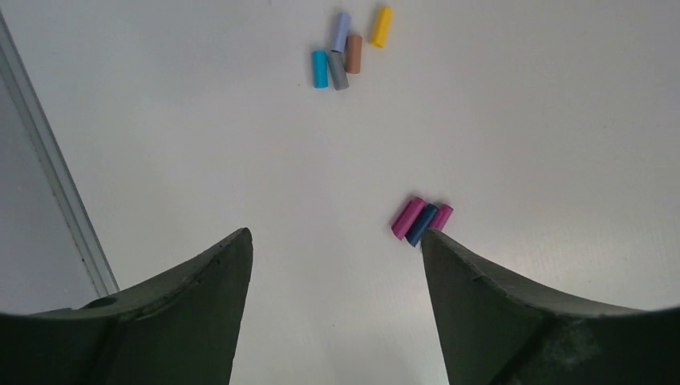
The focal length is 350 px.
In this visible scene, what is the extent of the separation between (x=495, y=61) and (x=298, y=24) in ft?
0.569

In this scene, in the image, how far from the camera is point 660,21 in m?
0.282

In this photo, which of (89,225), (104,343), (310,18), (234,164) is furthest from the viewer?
(89,225)

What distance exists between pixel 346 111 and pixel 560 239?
232 millimetres

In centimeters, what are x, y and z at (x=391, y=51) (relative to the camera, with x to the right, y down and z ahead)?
(4.3, -12.3, 29.8)

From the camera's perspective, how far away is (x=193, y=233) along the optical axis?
0.338 m

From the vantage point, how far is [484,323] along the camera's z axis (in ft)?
0.283

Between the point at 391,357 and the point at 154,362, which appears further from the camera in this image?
the point at 391,357

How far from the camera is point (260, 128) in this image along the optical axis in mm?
316

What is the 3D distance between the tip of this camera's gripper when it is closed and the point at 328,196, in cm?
17.6

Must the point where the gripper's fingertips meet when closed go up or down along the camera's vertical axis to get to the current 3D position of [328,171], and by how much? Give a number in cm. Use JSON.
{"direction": "up", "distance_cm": 3.9}

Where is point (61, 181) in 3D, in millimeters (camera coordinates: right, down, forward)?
(-282, -12, 343)

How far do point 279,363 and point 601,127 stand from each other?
0.380m

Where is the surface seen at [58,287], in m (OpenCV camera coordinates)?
(-0.287, 0.095, 0.346)

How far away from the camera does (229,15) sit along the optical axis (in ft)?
0.985

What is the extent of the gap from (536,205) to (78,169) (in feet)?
1.435

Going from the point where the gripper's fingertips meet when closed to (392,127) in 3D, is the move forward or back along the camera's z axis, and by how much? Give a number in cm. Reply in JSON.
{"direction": "forward", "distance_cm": 16.0}

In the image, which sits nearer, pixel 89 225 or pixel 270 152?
pixel 270 152

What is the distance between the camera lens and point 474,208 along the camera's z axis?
0.318m

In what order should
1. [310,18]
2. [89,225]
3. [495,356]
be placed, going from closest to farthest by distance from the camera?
[495,356] → [310,18] → [89,225]

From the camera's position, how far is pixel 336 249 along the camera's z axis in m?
0.333

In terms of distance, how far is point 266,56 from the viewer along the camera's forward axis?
0.305m

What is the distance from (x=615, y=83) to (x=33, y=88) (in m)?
0.528

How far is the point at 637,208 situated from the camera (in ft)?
1.014

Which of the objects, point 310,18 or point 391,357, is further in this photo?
point 391,357

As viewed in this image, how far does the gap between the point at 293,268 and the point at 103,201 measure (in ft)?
0.655

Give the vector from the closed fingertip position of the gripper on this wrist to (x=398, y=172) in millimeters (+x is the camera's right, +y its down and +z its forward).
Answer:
(54, -37, 167)
